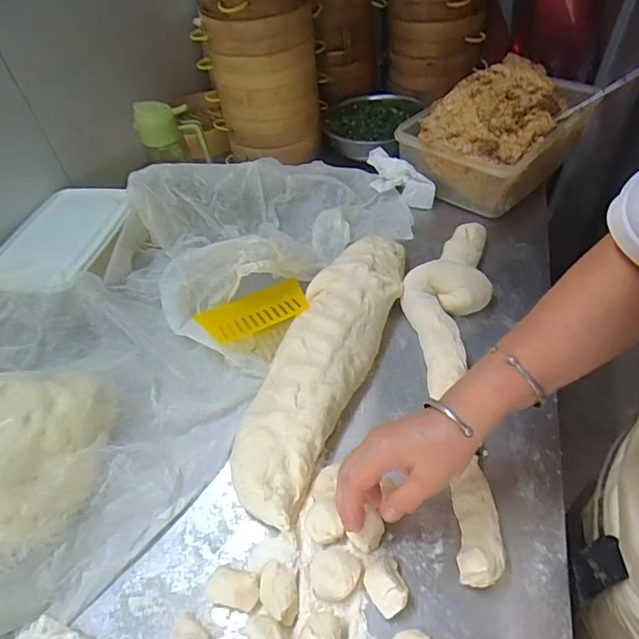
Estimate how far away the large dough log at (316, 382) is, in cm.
54.9
